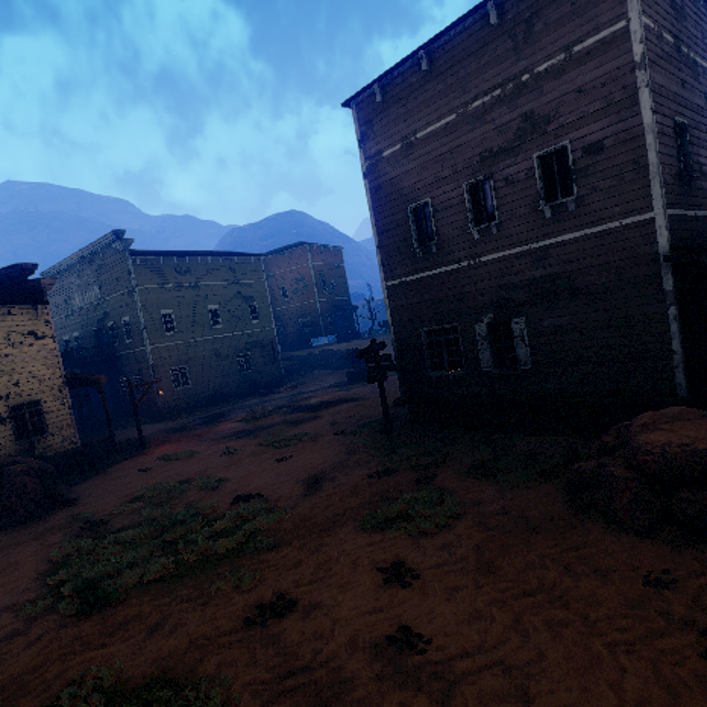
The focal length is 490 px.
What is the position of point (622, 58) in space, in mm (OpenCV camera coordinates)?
(5621, -6210, 11065)

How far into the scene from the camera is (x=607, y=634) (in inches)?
213

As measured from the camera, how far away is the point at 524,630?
5682mm

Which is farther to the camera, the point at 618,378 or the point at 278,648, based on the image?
the point at 618,378

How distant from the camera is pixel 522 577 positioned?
6.76 meters

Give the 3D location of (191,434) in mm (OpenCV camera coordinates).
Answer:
(-8274, 4157, 23881)

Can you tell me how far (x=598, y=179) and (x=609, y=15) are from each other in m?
3.28

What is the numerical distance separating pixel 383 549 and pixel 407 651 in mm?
2604

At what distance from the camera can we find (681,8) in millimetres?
13103

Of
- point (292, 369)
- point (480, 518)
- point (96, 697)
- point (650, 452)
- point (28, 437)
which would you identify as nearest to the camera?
point (96, 697)

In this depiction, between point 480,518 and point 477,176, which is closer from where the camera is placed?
point 480,518

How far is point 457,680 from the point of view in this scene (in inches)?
198

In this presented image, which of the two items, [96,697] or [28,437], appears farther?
[28,437]

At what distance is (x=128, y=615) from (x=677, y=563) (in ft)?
25.9

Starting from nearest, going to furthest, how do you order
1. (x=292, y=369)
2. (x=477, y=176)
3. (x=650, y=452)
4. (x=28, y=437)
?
1. (x=650, y=452)
2. (x=477, y=176)
3. (x=28, y=437)
4. (x=292, y=369)

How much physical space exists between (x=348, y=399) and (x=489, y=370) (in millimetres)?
12657

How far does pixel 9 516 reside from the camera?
1318cm

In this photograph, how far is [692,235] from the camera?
12.4 m

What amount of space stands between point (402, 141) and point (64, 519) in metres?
14.9

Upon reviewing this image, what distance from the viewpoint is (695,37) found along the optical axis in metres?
13.9

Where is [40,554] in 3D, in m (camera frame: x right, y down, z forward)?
(-7.37, 4.73, 10.61)

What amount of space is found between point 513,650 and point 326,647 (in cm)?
213

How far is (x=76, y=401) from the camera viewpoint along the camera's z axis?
97.0 ft
